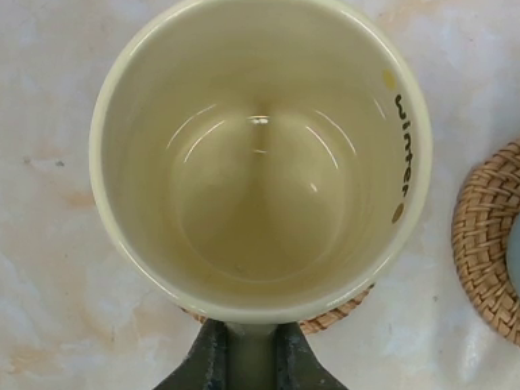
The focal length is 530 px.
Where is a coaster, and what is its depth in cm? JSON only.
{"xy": [499, 188], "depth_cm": 21.6}
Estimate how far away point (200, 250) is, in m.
0.17
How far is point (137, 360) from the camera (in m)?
0.22
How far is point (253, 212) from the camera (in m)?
0.17
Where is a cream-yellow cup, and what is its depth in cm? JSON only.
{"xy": [262, 134], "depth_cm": 16.4}
